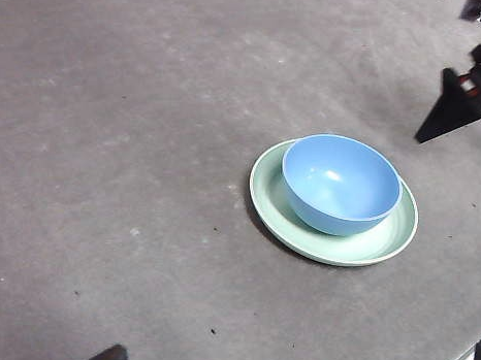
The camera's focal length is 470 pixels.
**Does the blue bowl at (344,186) span more than 30 cm in width?**
no

**Using the wrist camera's axes, express the position of the green plate at (381,242) relative to the blue bowl at (344,186) as left/right, up/down and forward/back distances. Give it in centimeters.**
right 4.0, then down 6.9, then back 3.3

